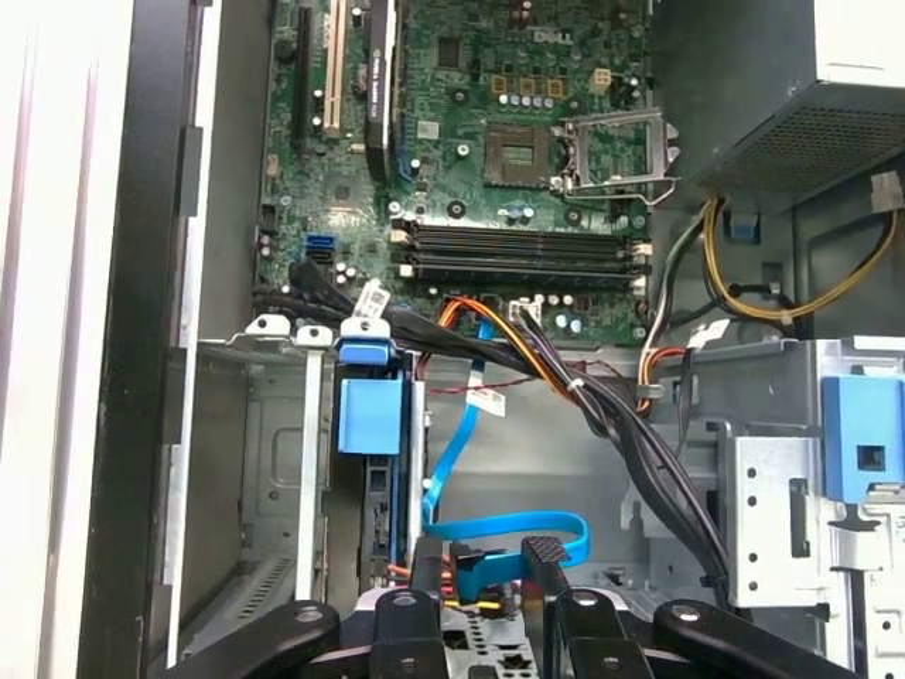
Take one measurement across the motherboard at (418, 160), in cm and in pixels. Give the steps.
Real span ≈ 24.4 cm
Opposite edges: (266, 150), (661, 176)
Span in the image = √((661 − 266)² + (176 − 150)²) = 396 px
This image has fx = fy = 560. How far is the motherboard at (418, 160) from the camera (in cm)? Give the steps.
Depth = focal length × real span ÷ span in the image = 560 × 24.4 ÷ 396 = 34.5 cm
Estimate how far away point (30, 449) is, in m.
0.335
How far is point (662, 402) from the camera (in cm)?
32.4
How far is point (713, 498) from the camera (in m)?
0.350
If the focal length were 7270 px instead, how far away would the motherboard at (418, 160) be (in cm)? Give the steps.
Depth = focal length × real span ÷ span in the image = 7270 × 24.4 ÷ 396 = 447.9 cm
